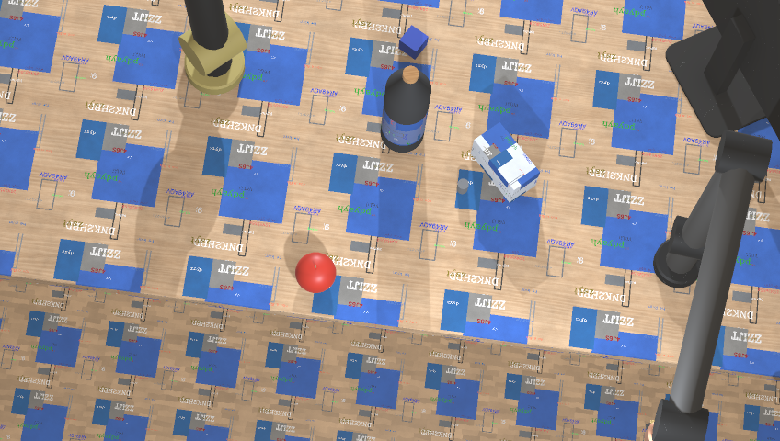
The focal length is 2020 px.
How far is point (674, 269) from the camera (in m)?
3.95
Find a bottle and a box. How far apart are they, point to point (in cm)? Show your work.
Bottle: pixel (405, 109), depth ≈ 382.9 cm
Box: pixel (505, 162), depth ≈ 396.8 cm
Offset across the image ≈ 22.0 cm
Depth offset = 396.8 − 382.9 = 13.9 cm
Straight-line distance = √(offset across the image² + depth offset²) = √(22.0² + 13.9²) = 26.0 cm
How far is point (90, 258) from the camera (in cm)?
395.1
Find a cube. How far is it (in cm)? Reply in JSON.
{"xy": [413, 42], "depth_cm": 408.1}
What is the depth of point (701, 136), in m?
4.09
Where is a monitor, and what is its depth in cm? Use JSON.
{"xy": [732, 66], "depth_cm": 397.0}
